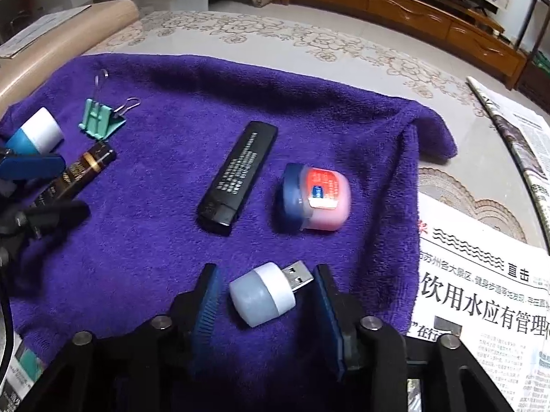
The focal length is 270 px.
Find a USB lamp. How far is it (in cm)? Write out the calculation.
Pixel: (267, 292)
Edges: (259, 266), (285, 312)
Apparent span = sqrt((285 - 259)^2 + (312 - 266)^2) = 53 px
Actual span ≈ 2.2 cm
Distance = focal length * actual span / apparent span = 270 * 2.2 / 53 = 11.2 cm
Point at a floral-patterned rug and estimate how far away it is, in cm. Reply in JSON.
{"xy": [261, 34], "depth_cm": 29.0}
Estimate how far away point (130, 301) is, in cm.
11.7
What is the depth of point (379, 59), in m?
0.27
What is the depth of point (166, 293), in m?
0.12
